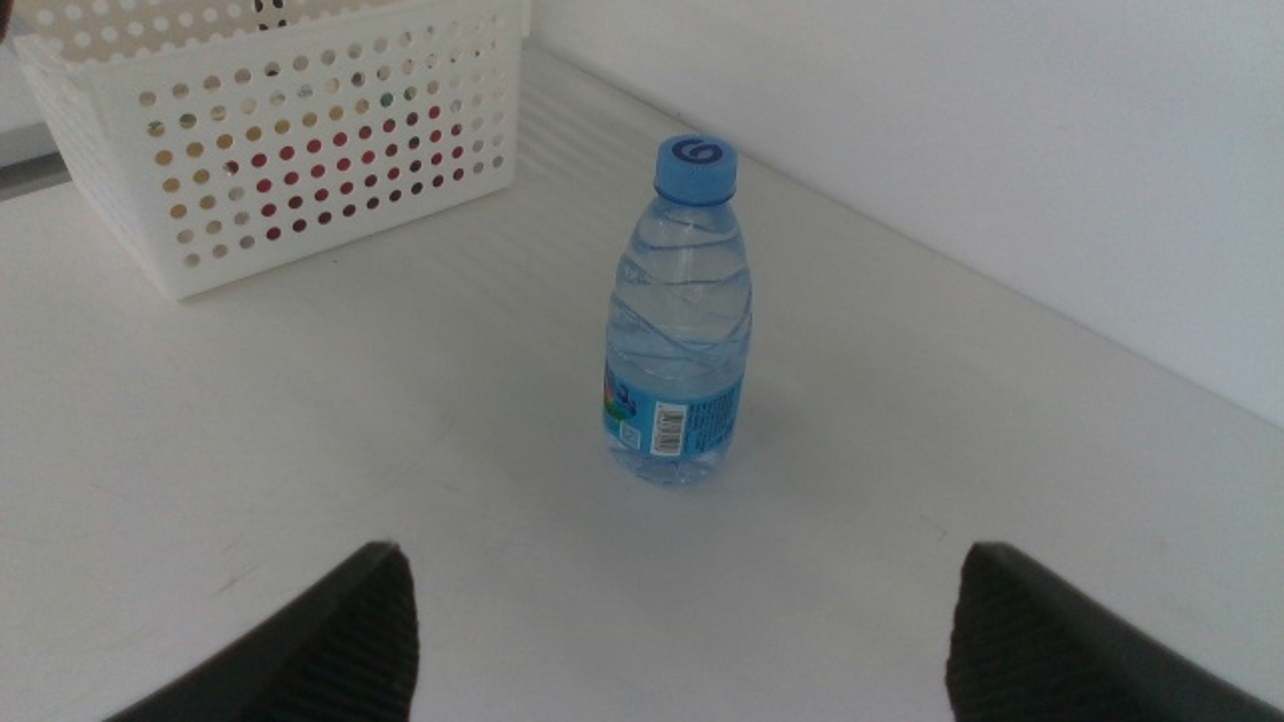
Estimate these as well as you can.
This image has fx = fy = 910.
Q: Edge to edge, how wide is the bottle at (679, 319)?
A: Around 6.2 centimeters
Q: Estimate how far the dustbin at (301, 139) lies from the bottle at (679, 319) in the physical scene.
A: Around 26.3 centimeters
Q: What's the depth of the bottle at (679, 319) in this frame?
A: Around 37.0 centimeters
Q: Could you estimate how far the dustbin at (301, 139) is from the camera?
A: Around 50.2 centimeters
